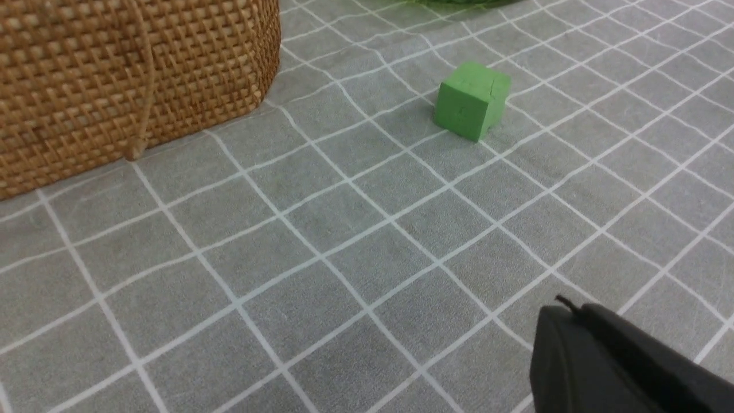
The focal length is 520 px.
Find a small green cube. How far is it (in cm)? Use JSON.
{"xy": [471, 100], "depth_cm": 33.9}
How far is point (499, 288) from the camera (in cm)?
27.2
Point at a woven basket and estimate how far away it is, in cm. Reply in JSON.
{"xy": [86, 80], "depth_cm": 26.3}
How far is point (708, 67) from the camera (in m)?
0.476
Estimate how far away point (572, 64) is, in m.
0.455
